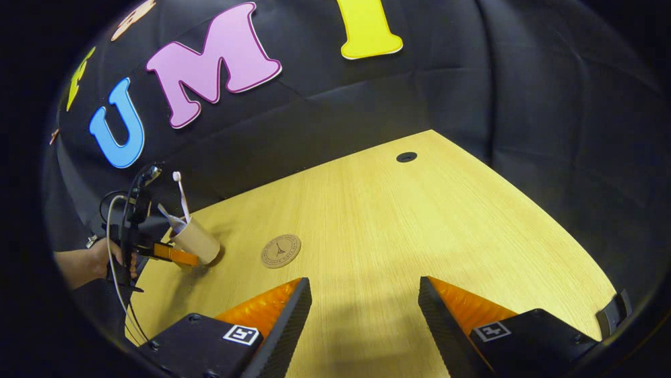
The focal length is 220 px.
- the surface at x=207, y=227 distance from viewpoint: 57.0 cm
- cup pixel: x=197, y=240
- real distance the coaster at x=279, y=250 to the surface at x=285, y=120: 37.7 cm
